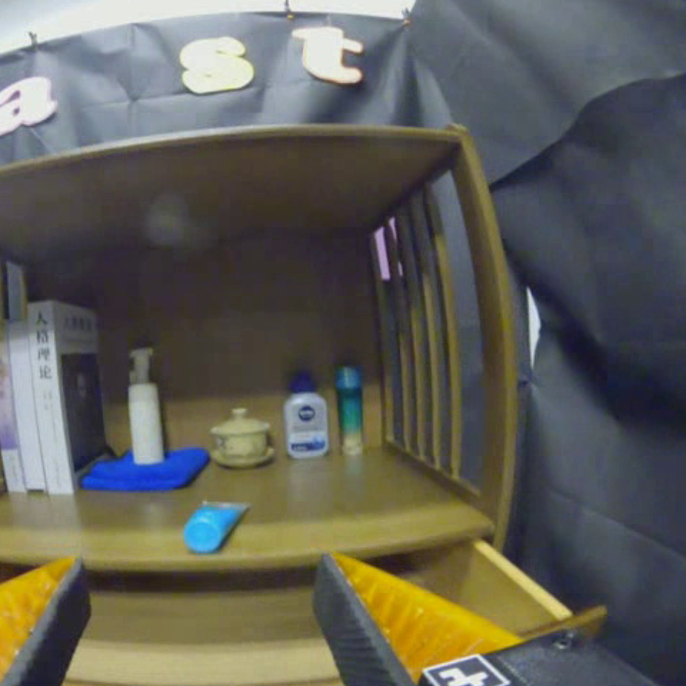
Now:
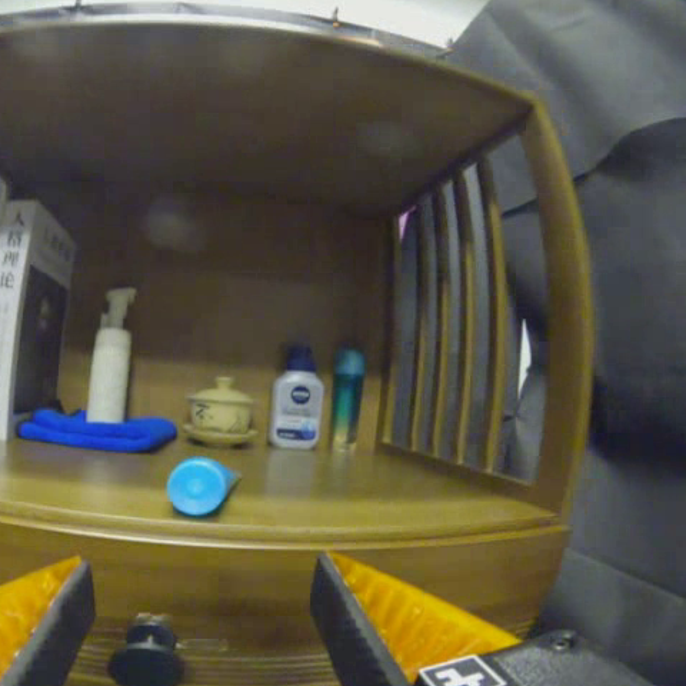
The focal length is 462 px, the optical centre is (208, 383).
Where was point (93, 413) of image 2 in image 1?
[138, 456]
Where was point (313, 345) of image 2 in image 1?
[314, 366]
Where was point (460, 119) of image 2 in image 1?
[396, 164]
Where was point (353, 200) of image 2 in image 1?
[330, 228]
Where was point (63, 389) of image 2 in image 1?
[112, 436]
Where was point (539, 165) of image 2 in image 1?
[467, 197]
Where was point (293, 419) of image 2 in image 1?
[304, 434]
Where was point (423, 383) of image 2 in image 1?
[408, 395]
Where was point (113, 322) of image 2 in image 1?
[140, 378]
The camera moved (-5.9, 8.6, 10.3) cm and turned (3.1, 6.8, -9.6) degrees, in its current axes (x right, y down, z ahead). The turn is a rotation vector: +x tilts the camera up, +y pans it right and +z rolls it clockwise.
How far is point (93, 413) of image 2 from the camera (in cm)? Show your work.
Match in image 1: (138, 456)
Lens distortion: too large to triangulate
Depth by eye ≈ 52.5 cm
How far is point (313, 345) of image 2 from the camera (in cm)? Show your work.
Match in image 1: (314, 366)
Lens distortion: too large to triangulate
Depth by eye ≈ 58.4 cm
